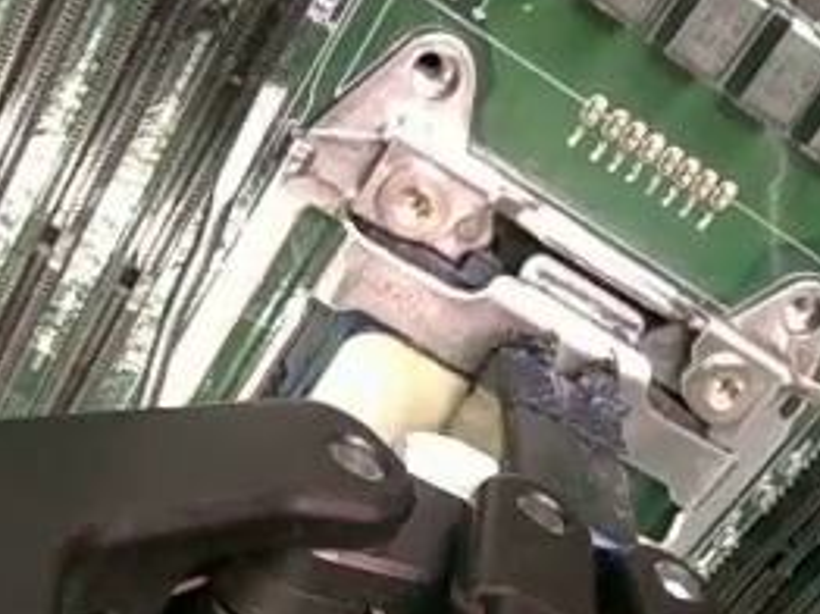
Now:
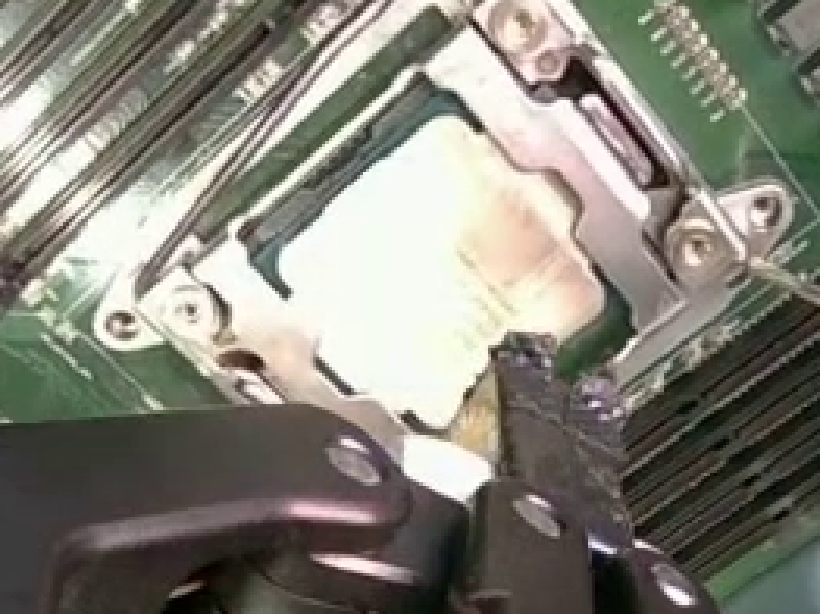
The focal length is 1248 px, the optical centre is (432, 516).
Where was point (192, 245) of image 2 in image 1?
hidden
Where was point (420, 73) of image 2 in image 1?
[313, 299]
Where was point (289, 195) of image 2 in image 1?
hidden
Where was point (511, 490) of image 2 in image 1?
on the gripper
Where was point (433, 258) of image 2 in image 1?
hidden
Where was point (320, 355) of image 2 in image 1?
out of view
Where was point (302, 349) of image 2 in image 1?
out of view
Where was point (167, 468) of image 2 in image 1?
on the gripper
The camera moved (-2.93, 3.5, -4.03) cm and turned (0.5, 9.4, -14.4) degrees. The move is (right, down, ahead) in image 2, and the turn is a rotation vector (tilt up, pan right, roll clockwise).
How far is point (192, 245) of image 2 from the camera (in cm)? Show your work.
Match in image 1: hidden, so can't triangulate
Depth ≈ 20.1 cm
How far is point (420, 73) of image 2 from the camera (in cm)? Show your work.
Match in image 1: (313, 299)
Lens distortion: small
With the camera's turn undone = (313, 299) rotated by (-0.5, -9.4, 14.4) degrees = (162, 255)
Shift in x = 162 - 420 = -258 px
Pixels from centre = 162 - 432 = -270 px
Depth = (focal length × move right - pixels from centre × move ahead) / shift = (1248 × (-2.93) - (-270) × (-4.03)) / (-258) = (-3656.64 - 1088.1) / (-258) = -4744.74 / (-258) = 18.4 cm
